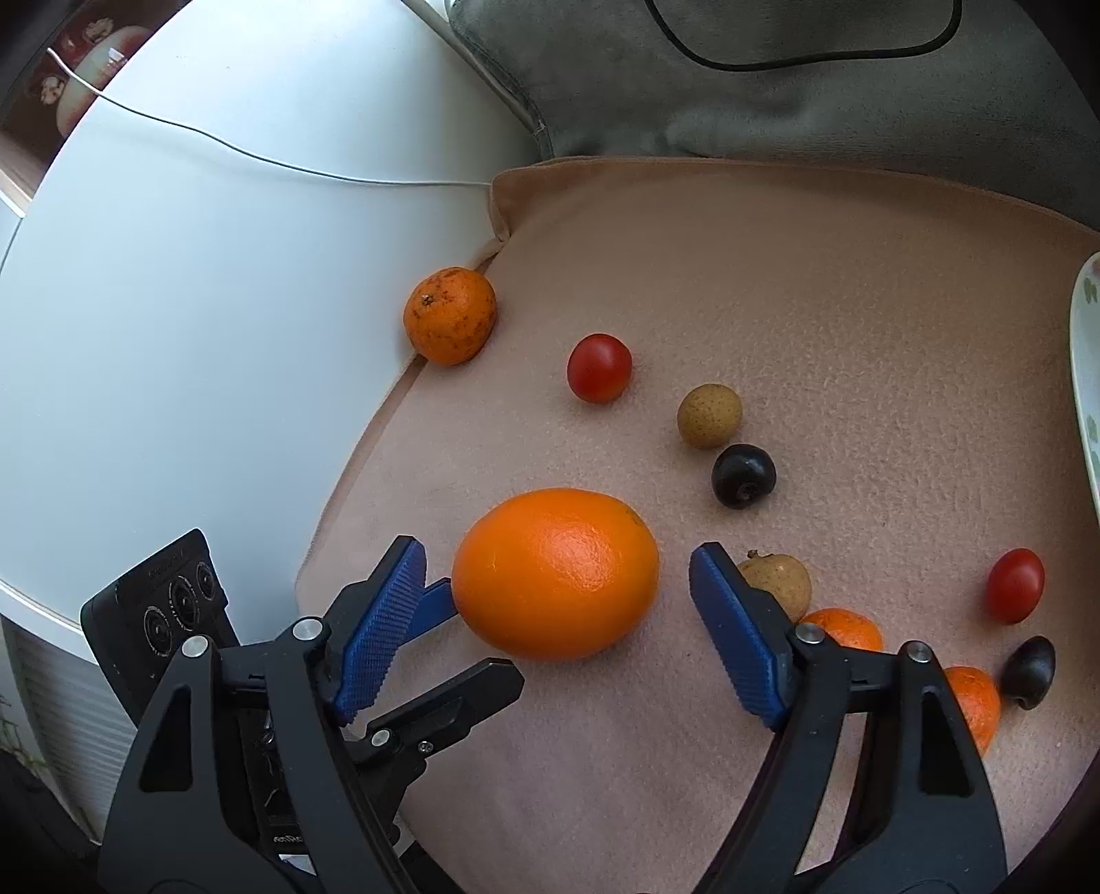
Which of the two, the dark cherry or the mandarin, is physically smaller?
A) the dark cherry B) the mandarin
A
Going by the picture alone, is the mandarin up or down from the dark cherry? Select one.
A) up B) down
A
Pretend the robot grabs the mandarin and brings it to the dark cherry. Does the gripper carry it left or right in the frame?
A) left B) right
B
